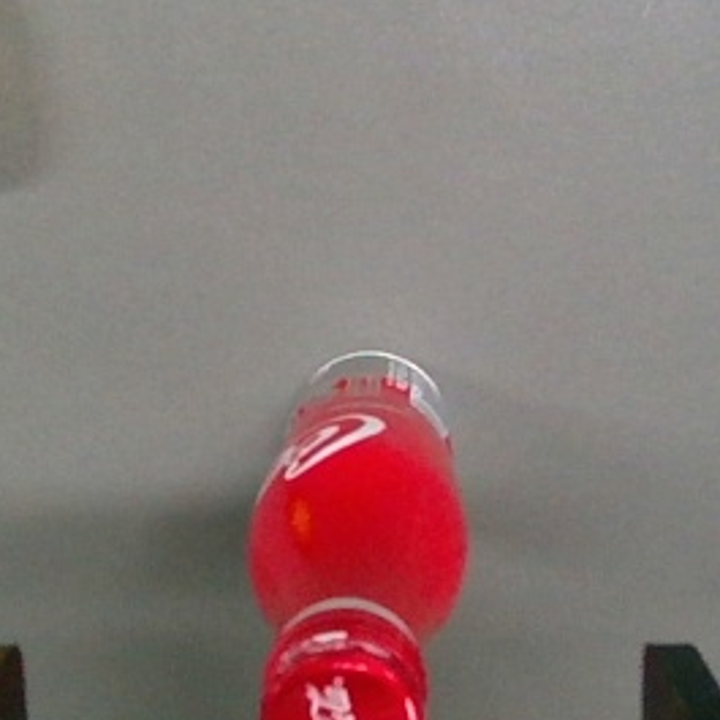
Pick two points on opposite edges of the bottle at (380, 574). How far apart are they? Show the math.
Physical size ≈ 4.5 cm
Opposite edges: (251, 574), (463, 574)
Apparent size = 463 − 251 = 212 px
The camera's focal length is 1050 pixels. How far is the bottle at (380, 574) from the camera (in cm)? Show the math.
Depth = focal length × physical size / apparent size = 1050 × 4.5 / 212 = 22.3 cm
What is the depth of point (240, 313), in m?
0.341
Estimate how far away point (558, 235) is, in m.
0.338
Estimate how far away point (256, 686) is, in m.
0.361
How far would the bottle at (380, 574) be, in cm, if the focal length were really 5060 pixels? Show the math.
Depth = focal length × physical size / apparent size = 5060 × 4.5 / 212 = 107.4 cm
